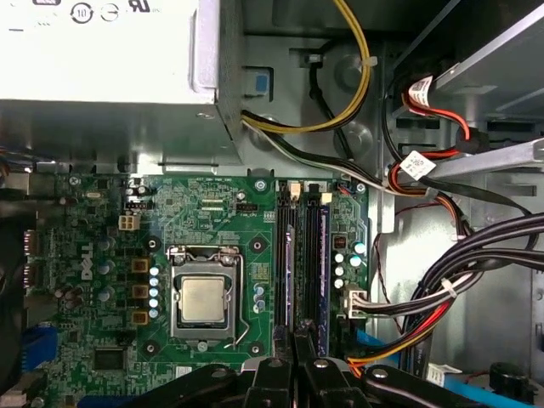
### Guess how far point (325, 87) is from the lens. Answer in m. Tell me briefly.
Depth: 0.256 m.

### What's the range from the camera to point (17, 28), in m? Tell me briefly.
Depth: 0.099 m.

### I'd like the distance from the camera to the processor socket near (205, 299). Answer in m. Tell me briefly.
Approximately 0.236 m.

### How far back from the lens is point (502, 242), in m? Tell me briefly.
0.256 m or so.

